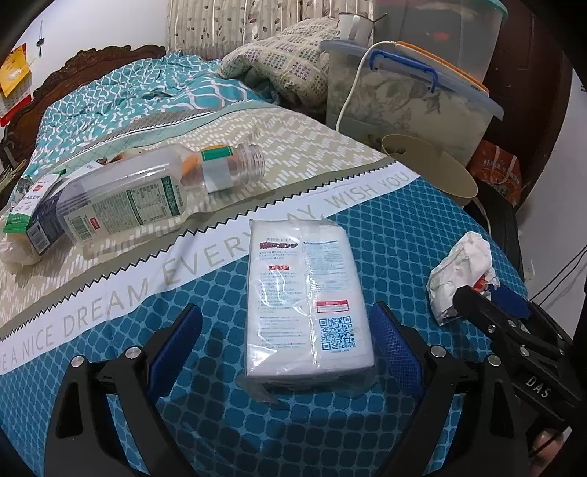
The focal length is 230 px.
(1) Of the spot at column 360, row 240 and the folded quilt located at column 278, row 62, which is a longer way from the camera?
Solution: the folded quilt located at column 278, row 62
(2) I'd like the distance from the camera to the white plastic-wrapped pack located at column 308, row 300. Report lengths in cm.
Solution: 11.0 centimeters
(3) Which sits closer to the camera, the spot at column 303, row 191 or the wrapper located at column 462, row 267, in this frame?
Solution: the wrapper located at column 462, row 267
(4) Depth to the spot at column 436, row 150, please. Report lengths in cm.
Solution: 39.7 centimeters
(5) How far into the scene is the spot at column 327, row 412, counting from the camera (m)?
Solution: 0.100 meters
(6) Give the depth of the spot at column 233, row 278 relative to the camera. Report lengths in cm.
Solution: 15.3 centimeters
